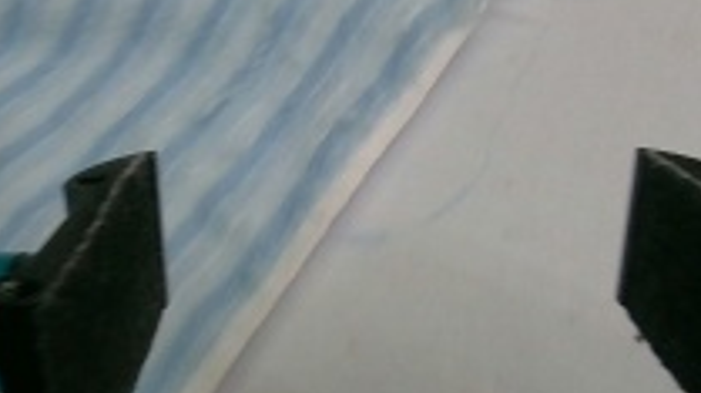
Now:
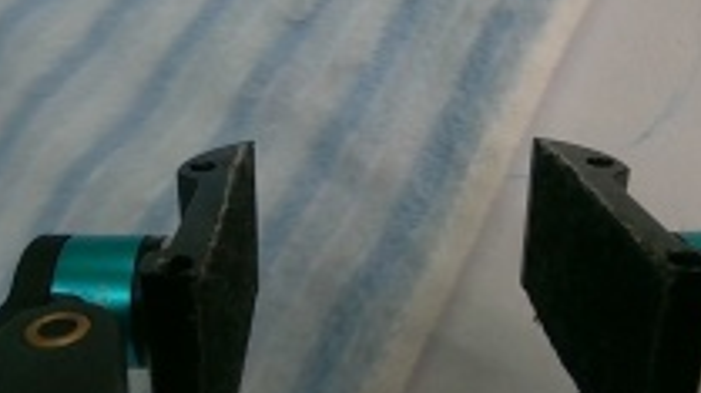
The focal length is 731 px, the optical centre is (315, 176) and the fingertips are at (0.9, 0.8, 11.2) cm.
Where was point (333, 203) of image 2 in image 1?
[204, 245]
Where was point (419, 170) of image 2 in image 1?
[267, 226]
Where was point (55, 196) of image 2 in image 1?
[9, 225]
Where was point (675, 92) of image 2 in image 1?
[462, 186]
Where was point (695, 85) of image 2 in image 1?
[477, 183]
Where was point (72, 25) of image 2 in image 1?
[41, 110]
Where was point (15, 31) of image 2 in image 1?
out of view
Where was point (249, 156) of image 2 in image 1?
[147, 170]
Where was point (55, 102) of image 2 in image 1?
[20, 162]
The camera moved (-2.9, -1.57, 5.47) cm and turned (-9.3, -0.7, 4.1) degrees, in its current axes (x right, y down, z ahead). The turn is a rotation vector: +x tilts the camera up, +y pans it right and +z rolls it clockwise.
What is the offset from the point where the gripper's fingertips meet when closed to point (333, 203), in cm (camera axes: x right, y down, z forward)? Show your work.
In image 1: (204, 245)
Lens distortion: small
With the camera's turn undone = (204, 245) rotated by (9.3, 0.7, -4.1) degrees = (214, 134)
Parallax in x = 214 - 333 = -119 px
Pixels from centre = 214 - 315 = -101 px
Depth = (focal length × move right - pixels from centre × move ahead) / parallax = (731 × (-2.9) - (-101) × 5.47) / (-119) = (-2119.9 - (-552.47)) / (-119) = -1567.43 / (-119) = 13.2 cm
Right of the camera = (x - centre x) × depth / focal length = (333 - 315) × 13.2 / 731 = 0.3 cm
Down from the camera = (y - centre y) × depth / focal length = (203 - 176) × 13.2 / 731 = 0.5 cm
Offset = (right, down, depth) - fingertips = (0.3, 0.5, 13.2) - (0.9, 0.8, 11.2) = (-0.6, -0.3, 2.0) cm
Between the fingers? no
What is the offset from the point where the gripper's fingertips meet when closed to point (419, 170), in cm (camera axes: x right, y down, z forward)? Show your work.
In image 1: (267, 226)
Lens distortion: small
With the camera's turn undone = (267, 226) rotated by (9.3, 0.7, -4.1) degrees = (275, 110)
Parallax in x = 275 - 419 = -144 px
Pixels from centre = 275 - 315 = -40 px
Depth = (focal length × move right - pixels from centre × move ahead) / parallax = (731 × (-2.9) - (-40) × 5.47) / (-144) = (-2119.9 - (-218.8)) / (-144) = -1901.1 / (-144) = 13.2 cm
Right of the camera = (x - centre x) × depth / focal length = (419 - 315) × 13.2 / 731 = 1.9 cm
Down from the camera = (y - centre y) × depth / focal length = (170 - 176) × 13.2 / 731 = -0.1 cm
Offset = (right, down, depth) - fingertips = (1.9, -0.1, 13.2) - (0.9, 0.8, 11.2) = (1.0, -0.9, 2.0) cm
Between the fingers? no
